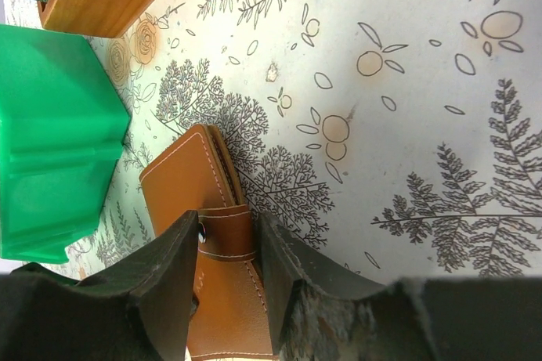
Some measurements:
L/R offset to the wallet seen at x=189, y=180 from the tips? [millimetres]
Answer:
left 19mm
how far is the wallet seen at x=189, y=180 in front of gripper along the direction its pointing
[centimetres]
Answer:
2.0cm
